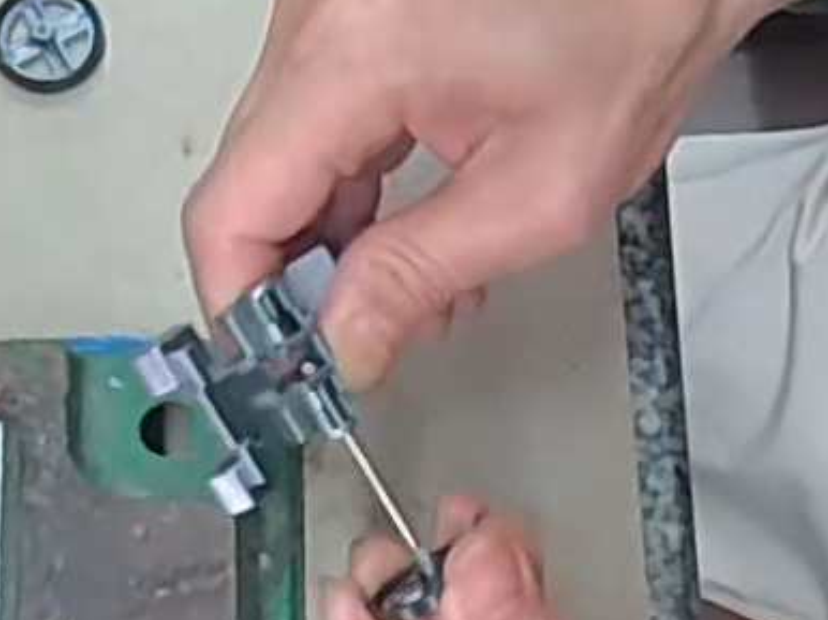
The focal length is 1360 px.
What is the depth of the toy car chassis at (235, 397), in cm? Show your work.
Edge pixels: (141, 379), (336, 266)
Actual size ≈ 4.0 cm
Size in the image = sqrt((336 - 141)^2 + (379 - 266)^2) = 225 px
Distance = focal length * actual size / size in the image = 1360 * 4.0 / 225 = 24.2 cm
